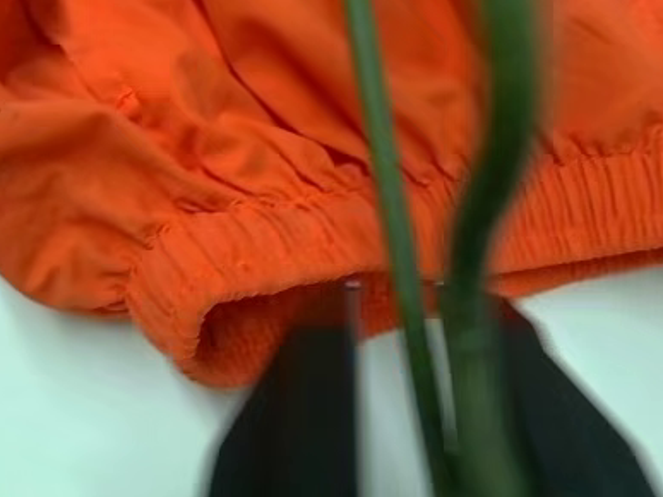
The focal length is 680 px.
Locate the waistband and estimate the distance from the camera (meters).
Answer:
[300, 228], 0.106 meters

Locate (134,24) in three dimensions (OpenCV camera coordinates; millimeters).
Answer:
(-36, -41, 121)

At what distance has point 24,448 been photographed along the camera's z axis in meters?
0.133

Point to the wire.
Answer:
(377, 168)

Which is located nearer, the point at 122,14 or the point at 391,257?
the point at 391,257

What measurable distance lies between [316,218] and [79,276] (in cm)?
4.1

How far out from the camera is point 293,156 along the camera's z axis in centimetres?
11.2

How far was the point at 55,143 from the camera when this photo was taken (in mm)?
107

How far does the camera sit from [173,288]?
0.104 metres

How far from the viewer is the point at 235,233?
0.350 feet

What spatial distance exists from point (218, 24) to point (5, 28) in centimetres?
3.8

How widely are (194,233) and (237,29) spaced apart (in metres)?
0.037

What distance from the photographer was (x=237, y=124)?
0.378ft

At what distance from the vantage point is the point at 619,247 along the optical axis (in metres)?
0.117

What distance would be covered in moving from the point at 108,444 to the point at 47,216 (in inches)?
2.00

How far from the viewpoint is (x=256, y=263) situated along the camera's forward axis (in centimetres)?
10.4

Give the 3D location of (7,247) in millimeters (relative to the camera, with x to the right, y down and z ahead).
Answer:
(-53, 0, 109)
